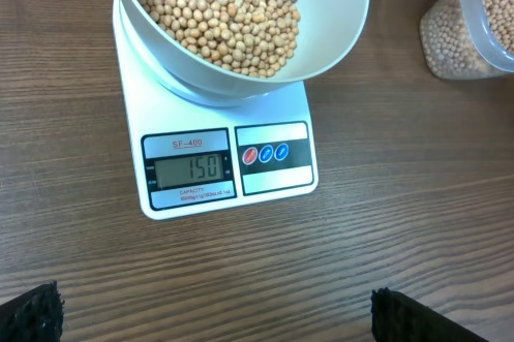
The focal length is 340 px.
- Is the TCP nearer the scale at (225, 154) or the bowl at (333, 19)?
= scale
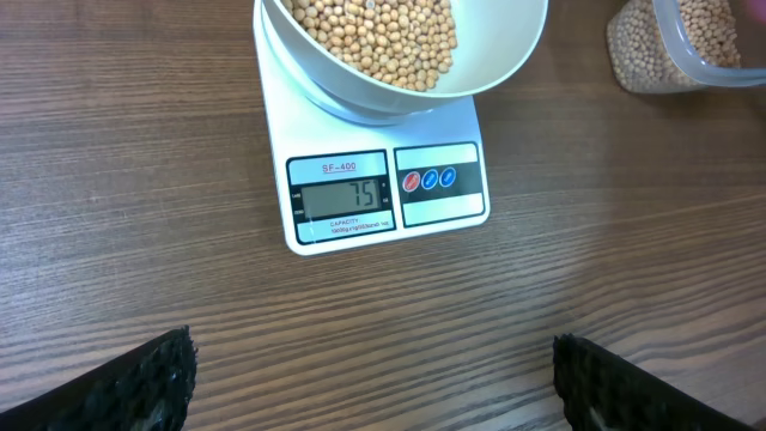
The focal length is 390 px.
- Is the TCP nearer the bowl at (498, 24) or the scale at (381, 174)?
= scale
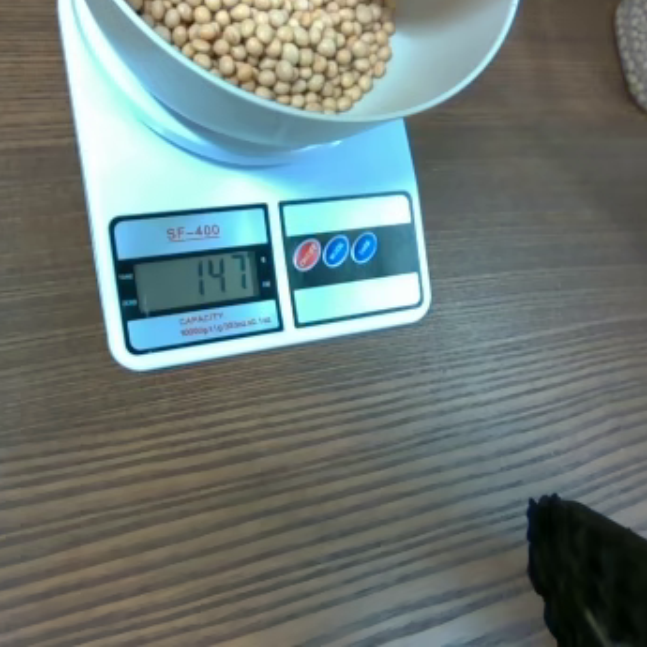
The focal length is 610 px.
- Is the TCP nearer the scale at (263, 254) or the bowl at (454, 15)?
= scale
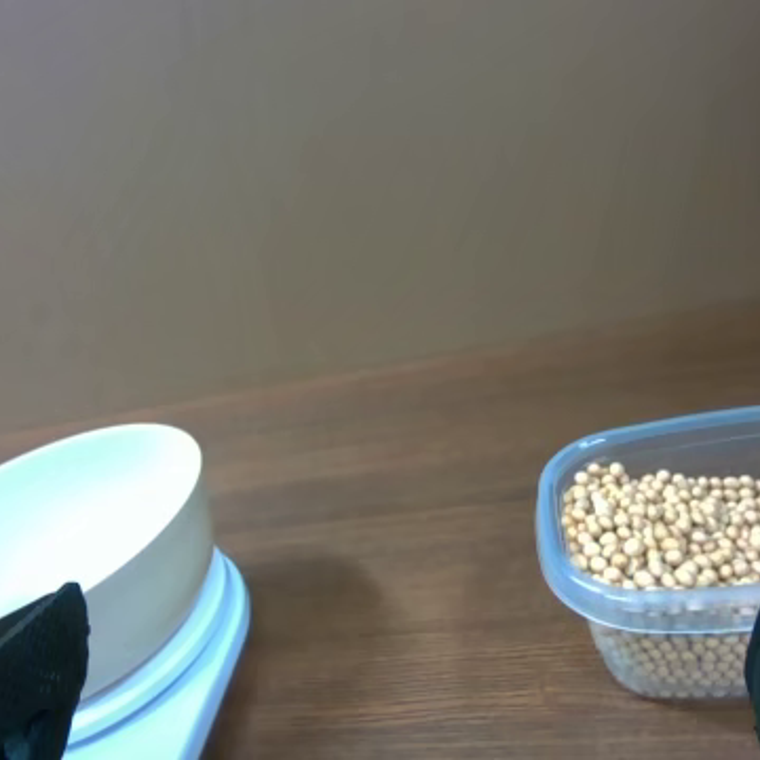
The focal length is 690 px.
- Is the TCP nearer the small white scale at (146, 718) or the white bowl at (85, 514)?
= small white scale
